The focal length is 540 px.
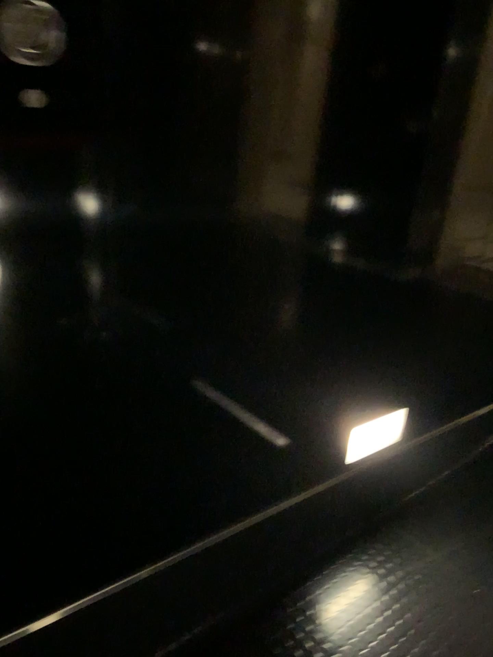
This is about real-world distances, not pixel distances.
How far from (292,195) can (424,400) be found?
998 mm

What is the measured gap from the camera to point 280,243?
108cm

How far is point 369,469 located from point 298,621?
51 centimetres

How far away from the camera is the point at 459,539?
1684 mm

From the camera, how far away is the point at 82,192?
0.78 meters

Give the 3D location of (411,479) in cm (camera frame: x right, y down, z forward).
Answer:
(58, 55, 189)

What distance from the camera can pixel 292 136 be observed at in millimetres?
1003

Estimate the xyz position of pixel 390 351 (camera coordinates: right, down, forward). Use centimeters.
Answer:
(41, 9, 152)

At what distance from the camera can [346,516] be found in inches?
65.5

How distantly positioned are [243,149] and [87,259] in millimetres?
339

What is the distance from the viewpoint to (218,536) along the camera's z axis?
128 cm

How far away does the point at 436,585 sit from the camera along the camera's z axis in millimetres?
1505

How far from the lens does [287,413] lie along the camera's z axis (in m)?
1.30

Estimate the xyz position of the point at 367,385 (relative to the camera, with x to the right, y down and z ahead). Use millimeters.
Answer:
(336, 176, 1502)

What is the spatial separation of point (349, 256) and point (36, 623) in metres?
0.98

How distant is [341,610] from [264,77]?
127 centimetres

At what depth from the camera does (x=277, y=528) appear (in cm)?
144
